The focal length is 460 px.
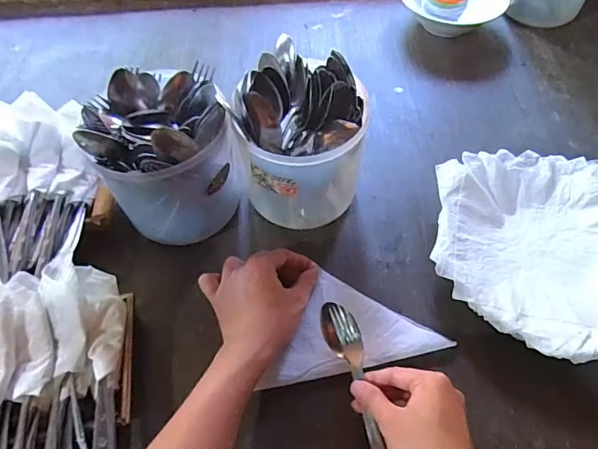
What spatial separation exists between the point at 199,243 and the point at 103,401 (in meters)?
0.192

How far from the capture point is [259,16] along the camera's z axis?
766 millimetres

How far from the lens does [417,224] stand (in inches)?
21.55

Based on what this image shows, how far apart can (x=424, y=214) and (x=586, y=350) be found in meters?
0.222

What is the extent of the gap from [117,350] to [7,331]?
0.324ft

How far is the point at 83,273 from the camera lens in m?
0.459

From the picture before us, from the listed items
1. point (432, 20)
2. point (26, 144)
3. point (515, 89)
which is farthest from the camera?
point (432, 20)

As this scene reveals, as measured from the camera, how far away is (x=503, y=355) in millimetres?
456

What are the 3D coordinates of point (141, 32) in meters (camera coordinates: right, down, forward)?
(-0.255, -0.311, 0.752)

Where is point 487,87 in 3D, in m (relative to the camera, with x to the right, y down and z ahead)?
(0.286, -0.207, 0.680)

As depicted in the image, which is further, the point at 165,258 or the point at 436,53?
the point at 436,53

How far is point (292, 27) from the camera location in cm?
75.1

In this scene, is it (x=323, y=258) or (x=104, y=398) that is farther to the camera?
(x=323, y=258)

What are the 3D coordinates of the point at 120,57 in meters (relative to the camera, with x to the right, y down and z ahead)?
(-0.275, -0.258, 0.717)

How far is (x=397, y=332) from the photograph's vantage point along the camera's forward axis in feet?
1.541

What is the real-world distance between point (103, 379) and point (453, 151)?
0.493 metres

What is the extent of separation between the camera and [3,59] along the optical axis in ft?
2.373

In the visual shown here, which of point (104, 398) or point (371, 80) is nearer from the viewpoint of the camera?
point (104, 398)

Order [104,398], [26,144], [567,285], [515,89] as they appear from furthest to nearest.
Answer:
[515,89], [26,144], [567,285], [104,398]

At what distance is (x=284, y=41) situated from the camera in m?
0.467

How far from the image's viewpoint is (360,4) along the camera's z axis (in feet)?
2.559

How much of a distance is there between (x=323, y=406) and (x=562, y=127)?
50.5cm

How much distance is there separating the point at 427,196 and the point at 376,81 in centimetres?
21.7
